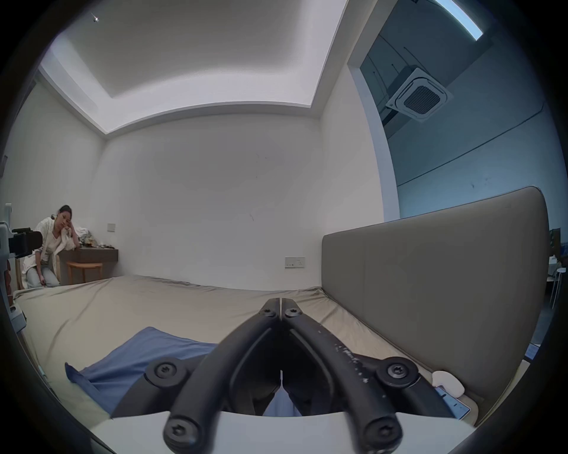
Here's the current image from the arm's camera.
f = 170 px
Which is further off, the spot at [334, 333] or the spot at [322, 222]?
The spot at [322, 222]
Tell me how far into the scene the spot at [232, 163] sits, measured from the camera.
About 154 cm
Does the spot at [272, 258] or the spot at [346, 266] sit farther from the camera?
The spot at [272, 258]
